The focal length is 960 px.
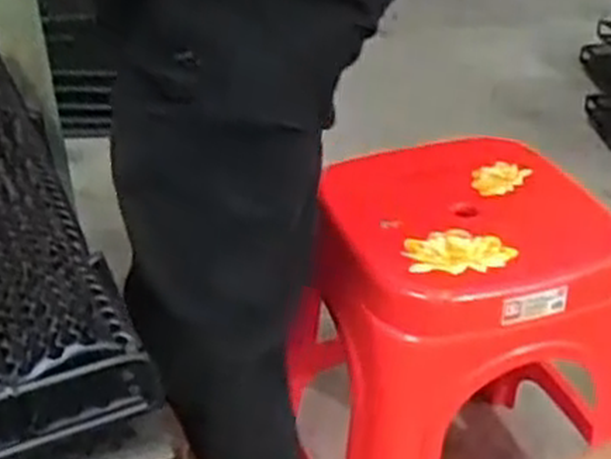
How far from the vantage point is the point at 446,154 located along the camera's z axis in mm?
1173

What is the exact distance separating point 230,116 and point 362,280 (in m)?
0.292

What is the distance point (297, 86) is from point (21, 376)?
328 mm

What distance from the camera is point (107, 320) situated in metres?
0.526

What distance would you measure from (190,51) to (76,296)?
0.234 metres

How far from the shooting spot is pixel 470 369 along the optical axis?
3.252 feet

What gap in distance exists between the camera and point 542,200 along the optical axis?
107.3 centimetres

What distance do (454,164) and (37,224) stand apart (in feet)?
2.194

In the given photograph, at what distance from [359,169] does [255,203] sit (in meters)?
0.345

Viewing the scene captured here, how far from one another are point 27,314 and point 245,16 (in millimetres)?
280

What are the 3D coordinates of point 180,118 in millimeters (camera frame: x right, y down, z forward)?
(-93, -82, 721)

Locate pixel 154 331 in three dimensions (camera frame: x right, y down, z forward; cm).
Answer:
(-13.8, 9.3, 87.2)

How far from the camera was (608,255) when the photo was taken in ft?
3.244

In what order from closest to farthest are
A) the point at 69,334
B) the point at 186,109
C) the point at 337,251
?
the point at 69,334
the point at 186,109
the point at 337,251

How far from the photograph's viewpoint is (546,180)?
111.1 cm

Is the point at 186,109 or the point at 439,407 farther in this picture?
the point at 439,407

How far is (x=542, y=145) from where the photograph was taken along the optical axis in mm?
2276

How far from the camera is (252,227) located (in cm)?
79.0

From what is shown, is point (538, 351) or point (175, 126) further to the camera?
point (538, 351)

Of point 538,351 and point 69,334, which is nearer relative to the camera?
point 69,334

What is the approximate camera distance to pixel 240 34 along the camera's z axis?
68.7 cm

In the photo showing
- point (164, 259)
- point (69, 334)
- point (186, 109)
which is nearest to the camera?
point (69, 334)

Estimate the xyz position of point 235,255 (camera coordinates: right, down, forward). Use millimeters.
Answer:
(-59, 22, 811)
